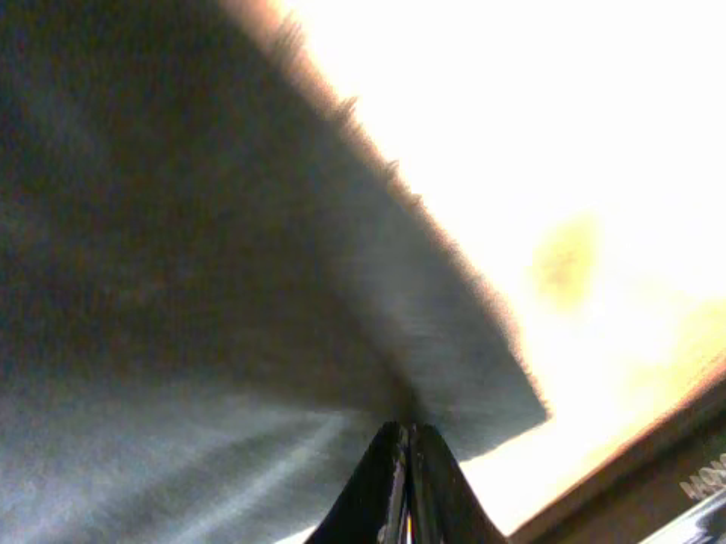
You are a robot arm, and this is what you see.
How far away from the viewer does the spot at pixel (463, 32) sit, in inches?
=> 2.6 in
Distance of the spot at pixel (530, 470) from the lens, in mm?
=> 155 mm
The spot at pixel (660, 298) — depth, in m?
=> 0.116 m
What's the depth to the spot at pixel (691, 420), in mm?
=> 145 mm
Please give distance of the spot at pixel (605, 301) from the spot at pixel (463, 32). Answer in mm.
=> 75 mm
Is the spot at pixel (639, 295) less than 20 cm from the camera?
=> yes
